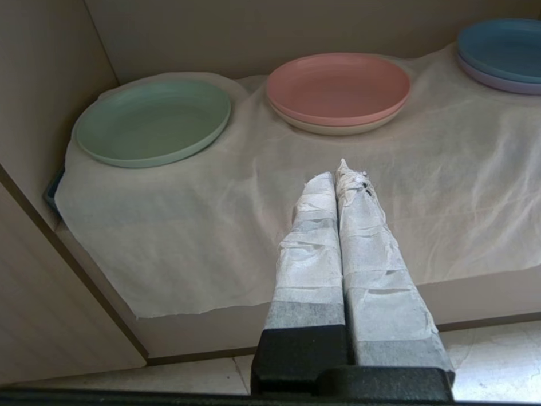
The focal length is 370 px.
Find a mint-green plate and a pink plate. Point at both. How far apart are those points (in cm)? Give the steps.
Mint-green plate: pixel (154, 121), depth ≈ 50.0 cm
Pink plate: pixel (338, 88), depth ≈ 51.7 cm
Gap in the image plane ≈ 25.8 cm
Depth gap = 51.7 - 50.0 = 1.7 cm
Total distance = √(gap in the image plane² + depth gap²) = √(25.8² + 1.7²) = 25.9 cm
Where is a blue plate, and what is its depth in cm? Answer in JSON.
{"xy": [532, 48], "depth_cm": 54.4}
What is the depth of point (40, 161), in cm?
43.4
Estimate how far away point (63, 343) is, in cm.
59.6
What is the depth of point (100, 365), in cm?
66.5
